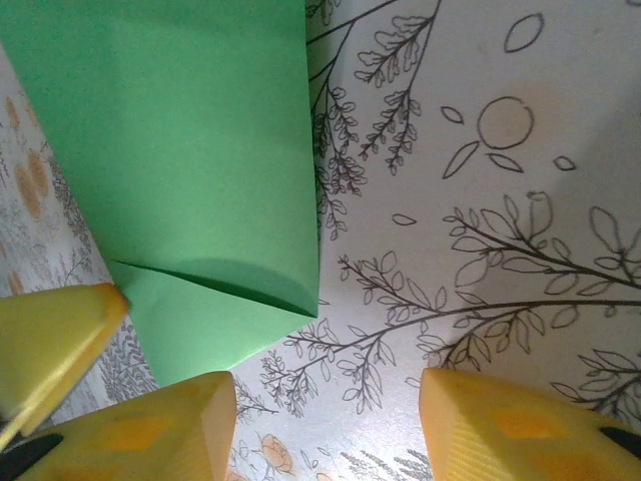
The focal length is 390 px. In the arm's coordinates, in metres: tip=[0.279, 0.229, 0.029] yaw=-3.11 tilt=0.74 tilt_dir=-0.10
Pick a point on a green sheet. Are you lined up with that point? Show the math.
Green sheet: at (170, 102)
Where the gripper would land if it went straight down: (369, 356)
Offset right in the image ~ -0.060 m
Offset up in the image ~ 0.065 m
Image right, in the arm's axes = (cos(yaw), sin(yaw)) = (cos(-3.11), sin(-3.11)) = (-1.000, -0.032)
Image up, in the arm's axes = (-sin(yaw), cos(yaw)) = (0.032, -1.000)
Move = offset right * image right + offset up * image up = -0.060 * (-1.000, -0.032) + 0.065 * (0.032, -1.000) = (0.062, -0.063) m
Goal = tip + move = (0.279, 0.229) + (0.062, -0.063) = (0.341, 0.166) m
Length of the move = sqrt(0.062**2 + (-0.063)**2) = 0.088 m
Lined up (within 0.02 m)? 0.088 >= 0.02, so no
